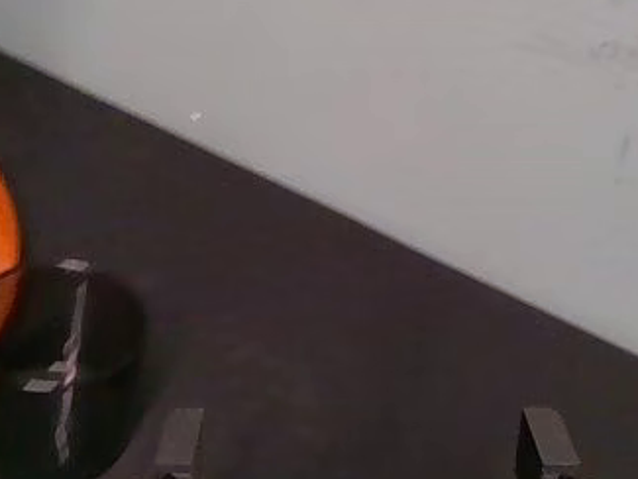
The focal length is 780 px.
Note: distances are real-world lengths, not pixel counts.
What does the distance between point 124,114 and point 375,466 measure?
1.001ft

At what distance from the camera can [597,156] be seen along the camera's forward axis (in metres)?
0.413

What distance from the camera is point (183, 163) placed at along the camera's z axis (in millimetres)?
494

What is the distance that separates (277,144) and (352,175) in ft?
0.175

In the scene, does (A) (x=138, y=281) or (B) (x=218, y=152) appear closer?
(A) (x=138, y=281)

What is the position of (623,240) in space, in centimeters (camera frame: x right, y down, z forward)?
(17.0, 0.0, 42.9)

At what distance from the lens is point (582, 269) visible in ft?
1.467

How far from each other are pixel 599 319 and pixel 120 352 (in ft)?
0.925

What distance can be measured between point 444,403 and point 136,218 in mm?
196

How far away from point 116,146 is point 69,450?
0.255m

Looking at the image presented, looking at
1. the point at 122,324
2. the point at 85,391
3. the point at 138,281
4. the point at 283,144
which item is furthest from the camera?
the point at 283,144

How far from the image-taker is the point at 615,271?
439 mm

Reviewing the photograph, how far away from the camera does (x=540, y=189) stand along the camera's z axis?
436 mm

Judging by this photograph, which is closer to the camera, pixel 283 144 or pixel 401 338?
pixel 401 338

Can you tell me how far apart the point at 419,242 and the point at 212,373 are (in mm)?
177

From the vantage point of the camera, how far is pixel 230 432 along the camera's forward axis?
336mm

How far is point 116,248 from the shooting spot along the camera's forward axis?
0.414 m

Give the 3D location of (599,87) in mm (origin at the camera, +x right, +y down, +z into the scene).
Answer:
(147, -80, 396)

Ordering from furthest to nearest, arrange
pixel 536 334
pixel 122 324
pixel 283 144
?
pixel 283 144
pixel 536 334
pixel 122 324

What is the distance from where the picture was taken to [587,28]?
0.385 m

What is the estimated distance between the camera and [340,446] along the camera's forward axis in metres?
0.344

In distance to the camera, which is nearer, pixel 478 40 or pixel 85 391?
pixel 85 391

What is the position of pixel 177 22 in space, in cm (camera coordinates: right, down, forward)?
(-9.0, -13.8, 48.7)
